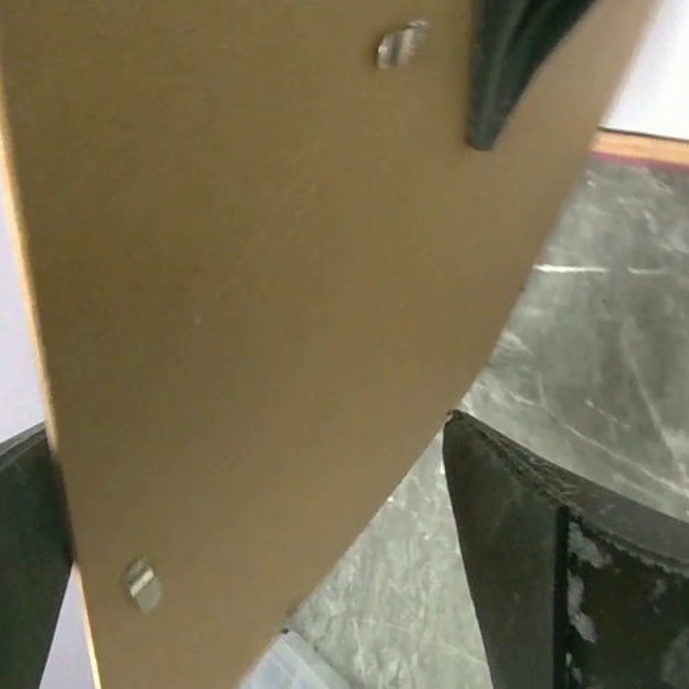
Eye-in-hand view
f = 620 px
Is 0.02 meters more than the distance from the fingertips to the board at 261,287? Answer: No.
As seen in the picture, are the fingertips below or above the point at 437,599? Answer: Above.
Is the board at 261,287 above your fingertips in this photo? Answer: Yes.
